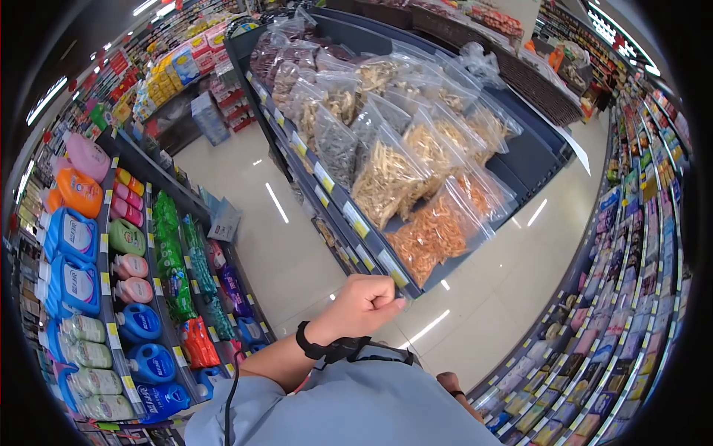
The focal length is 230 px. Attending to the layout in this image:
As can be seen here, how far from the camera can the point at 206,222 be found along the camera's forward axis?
1.505 meters

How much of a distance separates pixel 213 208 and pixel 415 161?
5.606ft

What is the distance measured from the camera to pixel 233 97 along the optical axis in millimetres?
2107

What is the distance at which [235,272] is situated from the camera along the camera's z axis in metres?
1.513

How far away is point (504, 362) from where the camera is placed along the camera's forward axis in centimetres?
118.3

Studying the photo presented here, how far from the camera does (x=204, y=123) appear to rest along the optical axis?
2.151 m

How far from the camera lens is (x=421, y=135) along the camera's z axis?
415 mm

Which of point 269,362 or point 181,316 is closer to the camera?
point 269,362

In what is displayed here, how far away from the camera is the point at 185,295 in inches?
32.48

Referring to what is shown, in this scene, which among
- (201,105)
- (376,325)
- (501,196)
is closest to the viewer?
(376,325)

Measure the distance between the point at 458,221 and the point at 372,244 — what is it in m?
0.184

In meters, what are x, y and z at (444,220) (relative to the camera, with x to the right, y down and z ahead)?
(0.166, 0.011, 0.381)

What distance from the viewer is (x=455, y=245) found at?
36.4 centimetres

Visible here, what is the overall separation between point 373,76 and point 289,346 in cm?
55.7

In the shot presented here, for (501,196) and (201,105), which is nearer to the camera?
(501,196)

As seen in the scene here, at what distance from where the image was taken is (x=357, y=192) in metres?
0.446

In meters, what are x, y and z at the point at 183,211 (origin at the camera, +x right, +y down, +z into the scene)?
(-1.153, -0.020, 1.260)

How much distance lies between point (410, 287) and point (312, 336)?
0.208 m

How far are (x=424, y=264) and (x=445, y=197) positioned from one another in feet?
0.421

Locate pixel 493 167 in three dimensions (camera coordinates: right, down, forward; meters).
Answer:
(0.348, -0.114, 0.472)

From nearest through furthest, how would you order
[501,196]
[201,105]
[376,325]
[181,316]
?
[376,325], [501,196], [181,316], [201,105]

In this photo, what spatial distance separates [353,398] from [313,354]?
0.109 m

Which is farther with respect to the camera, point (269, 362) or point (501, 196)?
point (501, 196)
